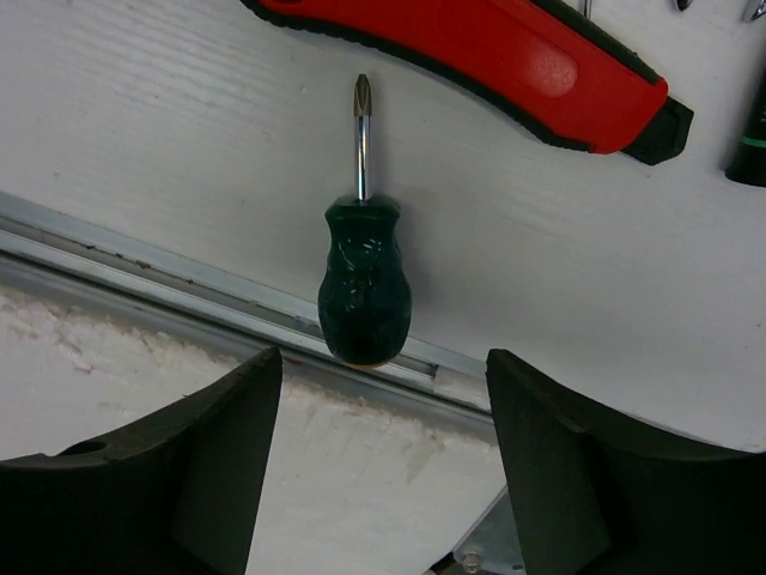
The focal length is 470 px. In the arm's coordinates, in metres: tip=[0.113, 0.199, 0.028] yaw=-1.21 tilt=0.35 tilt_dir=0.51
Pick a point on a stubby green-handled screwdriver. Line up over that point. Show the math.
Stubby green-handled screwdriver: at (365, 296)
Going straight down, the gripper lands at: (385, 336)
Error right in the picture ≈ -0.006 m
Error up in the picture ≈ 0.015 m
Picture right, in the arm's axes = (cos(yaw), sin(yaw)) = (cos(-1.21), sin(-1.21)) = (0.353, -0.936)
Picture up, in the arm's axes = (-sin(yaw), cos(yaw)) = (0.936, 0.353)
Move = error right × picture right + error up × picture up = -0.006 × (0.353, -0.936) + 0.015 × (0.936, 0.353) = (0.012, 0.011) m
Target = tip + move = (0.113, 0.199) + (0.012, 0.011) = (0.125, 0.210) m
Length of the move = √(0.012² + 0.011²) = 0.016 m
Lined up to begin with (within 0.02 m)? 0.016 < 0.02, so yes
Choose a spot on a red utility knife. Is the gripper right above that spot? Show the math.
Red utility knife: at (530, 56)
Going straight down, the gripper lands at: (385, 336)
Error right in the picture ≈ 0.041 m
Error up in the picture ≈ 0.086 m
Picture right, in the arm's axes = (cos(yaw), sin(yaw)) = (cos(-1.21), sin(-1.21)) = (0.353, -0.936)
Picture up, in the arm's axes = (-sin(yaw), cos(yaw)) = (0.936, 0.353)
Move = error right × picture right + error up × picture up = 0.041 × (0.353, -0.936) + 0.086 × (0.936, 0.353) = (0.095, -0.008) m
Target = tip + move = (0.113, 0.199) + (0.095, -0.008) = (0.208, 0.191) m
Length of the move = √(0.095² + (-0.008)²) = 0.095 m
Lined up (within 0.02 m)? 0.095 ≥ 0.02, so no
